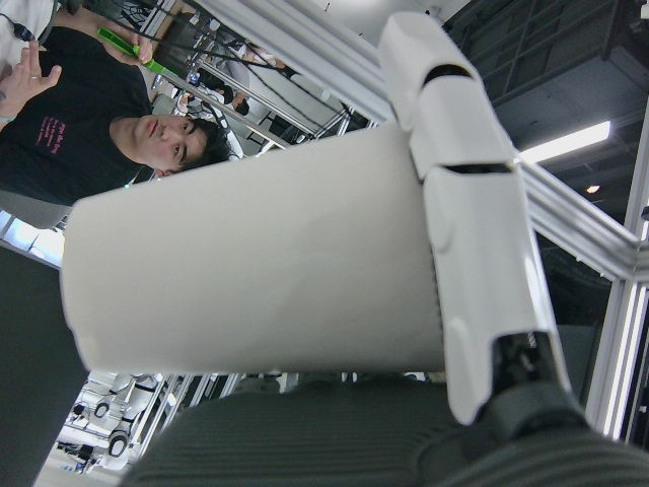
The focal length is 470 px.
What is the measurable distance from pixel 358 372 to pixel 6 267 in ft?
1.695

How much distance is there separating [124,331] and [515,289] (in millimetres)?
95

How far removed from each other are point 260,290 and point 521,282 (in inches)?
2.26

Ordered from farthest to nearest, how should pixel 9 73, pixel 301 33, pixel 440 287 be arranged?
pixel 9 73 > pixel 301 33 > pixel 440 287

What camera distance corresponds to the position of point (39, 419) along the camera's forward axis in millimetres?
493

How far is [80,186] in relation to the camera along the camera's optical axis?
123.6 centimetres

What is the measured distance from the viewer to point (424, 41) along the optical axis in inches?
3.98

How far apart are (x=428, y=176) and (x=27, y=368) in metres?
0.543

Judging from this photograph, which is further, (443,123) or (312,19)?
(312,19)

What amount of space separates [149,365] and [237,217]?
5.0 centimetres

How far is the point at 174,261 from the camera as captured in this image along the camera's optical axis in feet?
0.369

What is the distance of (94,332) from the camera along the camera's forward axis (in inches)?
4.86

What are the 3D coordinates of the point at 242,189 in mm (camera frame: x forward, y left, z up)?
(113, 20, 14)

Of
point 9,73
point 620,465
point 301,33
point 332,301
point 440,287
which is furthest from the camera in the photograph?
point 9,73

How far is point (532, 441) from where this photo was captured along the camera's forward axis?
0.218 feet

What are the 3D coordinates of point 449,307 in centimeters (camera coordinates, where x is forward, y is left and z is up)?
(8.2, -2.2, -1.1)

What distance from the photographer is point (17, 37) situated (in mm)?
900

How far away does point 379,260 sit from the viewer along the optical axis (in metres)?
0.104

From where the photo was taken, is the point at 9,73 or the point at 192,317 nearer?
the point at 192,317

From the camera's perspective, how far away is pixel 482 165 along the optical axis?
0.276ft

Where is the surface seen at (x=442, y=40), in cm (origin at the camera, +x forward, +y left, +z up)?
(10.2, -2.5, 4.5)

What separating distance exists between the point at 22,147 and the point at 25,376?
0.896 meters

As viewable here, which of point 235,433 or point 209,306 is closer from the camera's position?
point 235,433
